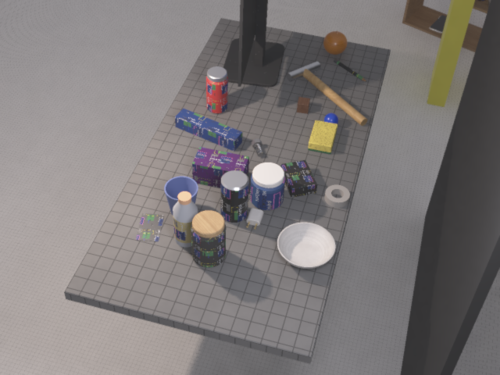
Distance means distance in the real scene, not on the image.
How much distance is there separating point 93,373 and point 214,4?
7.105 ft

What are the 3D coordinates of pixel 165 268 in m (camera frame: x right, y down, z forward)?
(-0.195, 0.186, 1.676)

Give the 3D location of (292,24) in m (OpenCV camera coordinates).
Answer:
(0.214, -0.819, 3.670)

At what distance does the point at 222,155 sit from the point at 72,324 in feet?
3.028

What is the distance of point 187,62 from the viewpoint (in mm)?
3418

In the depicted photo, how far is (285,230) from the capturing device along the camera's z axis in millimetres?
1726

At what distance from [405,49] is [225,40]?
59.18 inches

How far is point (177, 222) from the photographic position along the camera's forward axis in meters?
1.665

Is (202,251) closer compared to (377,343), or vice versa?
(202,251)

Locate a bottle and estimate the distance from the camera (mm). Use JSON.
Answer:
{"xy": [183, 219], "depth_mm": 1650}

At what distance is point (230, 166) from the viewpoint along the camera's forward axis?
1.820m

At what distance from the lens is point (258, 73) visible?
2.187 meters

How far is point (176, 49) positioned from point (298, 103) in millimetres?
1571

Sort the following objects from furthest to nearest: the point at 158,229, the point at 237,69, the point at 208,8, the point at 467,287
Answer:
the point at 208,8 > the point at 237,69 > the point at 158,229 > the point at 467,287

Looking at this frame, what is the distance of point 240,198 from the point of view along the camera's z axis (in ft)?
5.627

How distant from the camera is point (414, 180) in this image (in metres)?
2.918

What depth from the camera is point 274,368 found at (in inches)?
90.91

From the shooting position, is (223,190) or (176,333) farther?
(176,333)

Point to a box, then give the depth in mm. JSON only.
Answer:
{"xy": [208, 130], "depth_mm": 1956}
